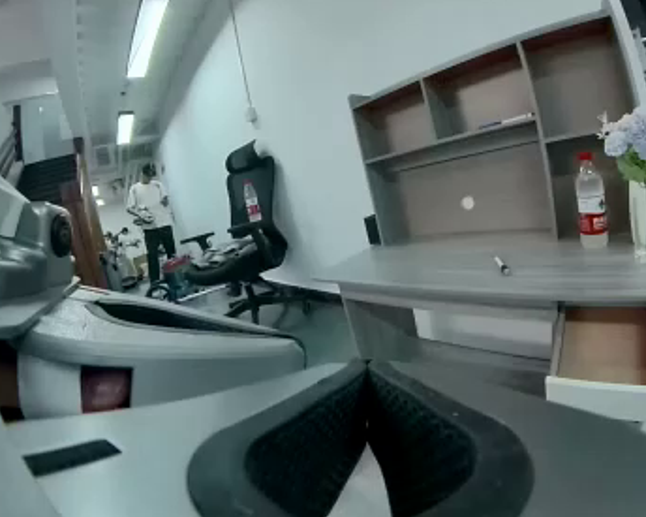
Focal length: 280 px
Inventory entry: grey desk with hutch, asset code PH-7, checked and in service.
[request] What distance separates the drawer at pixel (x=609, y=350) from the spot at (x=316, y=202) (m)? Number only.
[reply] 1.40
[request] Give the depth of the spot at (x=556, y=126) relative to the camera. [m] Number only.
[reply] 0.58
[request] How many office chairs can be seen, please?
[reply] There is one office chair.
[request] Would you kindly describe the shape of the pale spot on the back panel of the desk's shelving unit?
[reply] It is round.
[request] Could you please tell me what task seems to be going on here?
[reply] Possibly tidying a desk
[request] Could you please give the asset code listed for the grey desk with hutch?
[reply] PH-7
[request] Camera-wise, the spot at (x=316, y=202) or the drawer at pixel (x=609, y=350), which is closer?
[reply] drawer at pixel (x=609, y=350)
